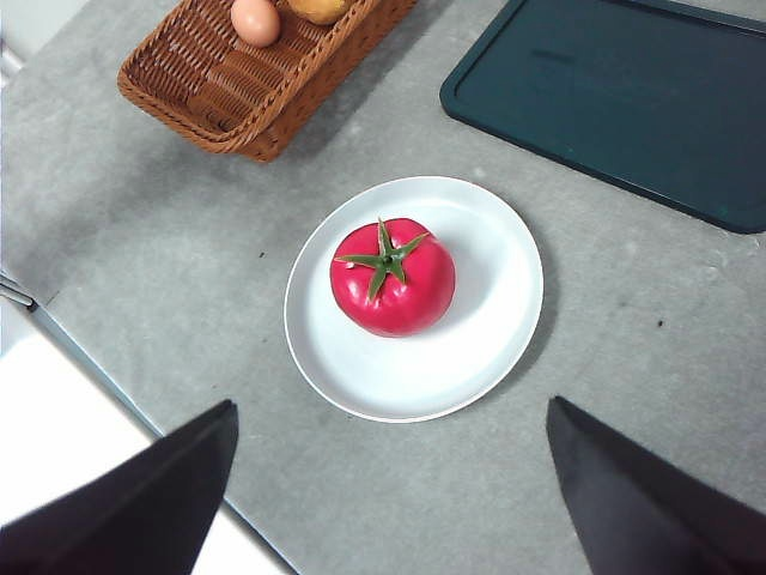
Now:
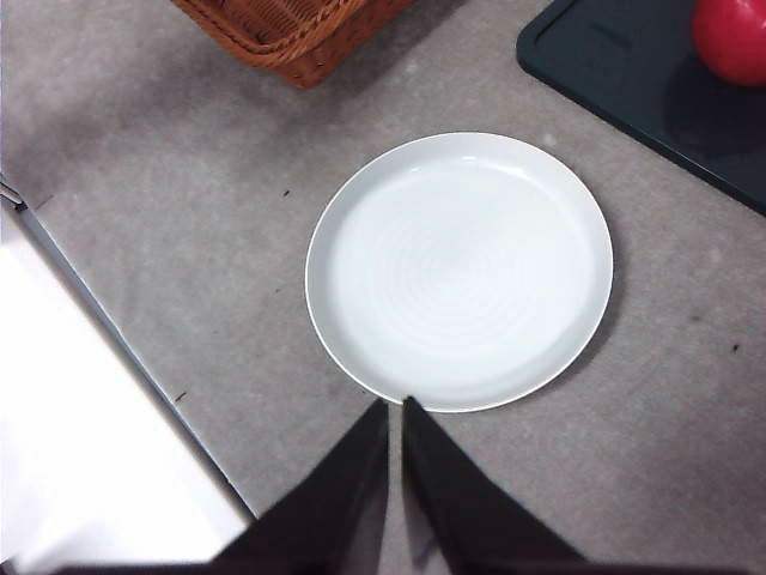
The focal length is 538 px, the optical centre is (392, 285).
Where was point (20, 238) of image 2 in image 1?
[36, 334]
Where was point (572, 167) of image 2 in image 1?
[500, 193]
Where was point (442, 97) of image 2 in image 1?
[384, 151]
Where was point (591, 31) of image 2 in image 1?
[502, 74]
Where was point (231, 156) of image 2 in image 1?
[210, 231]
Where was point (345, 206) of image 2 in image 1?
[312, 258]
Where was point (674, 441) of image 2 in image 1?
[619, 413]
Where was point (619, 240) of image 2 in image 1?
[549, 248]
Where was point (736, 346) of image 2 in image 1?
[661, 322]
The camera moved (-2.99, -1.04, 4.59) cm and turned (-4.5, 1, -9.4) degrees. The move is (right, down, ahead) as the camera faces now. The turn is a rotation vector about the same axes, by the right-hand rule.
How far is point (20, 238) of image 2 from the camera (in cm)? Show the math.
Match in image 1: (36, 334)
Lens distortion: small
With the camera's turn undone = (36, 334) rotated by (4.5, -1, 9.4) degrees = (22, 232)
Disparity in y = 232 - 238 = -6 px, too small to triangulate
Estimated depth ≈ 43.1 cm
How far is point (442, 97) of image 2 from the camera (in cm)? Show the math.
Match in image 1: (384, 151)
Lens distortion: small
With the camera's turn undone = (384, 151) rotated by (4.5, -1, 9.4) degrees = (400, 105)
Disparity in x = 400 - 442 = -42 px
Pixels from centre = 400 - 392 = 8 px
Depth = (focal length × move right - pixels from centre × move ahead) / disparity = (538 × (-2.99) - 8 × 4.59) / (-42) = (-1608.62 - 36.72) / (-42) = -1645.34 / (-42) = 39.2 cm
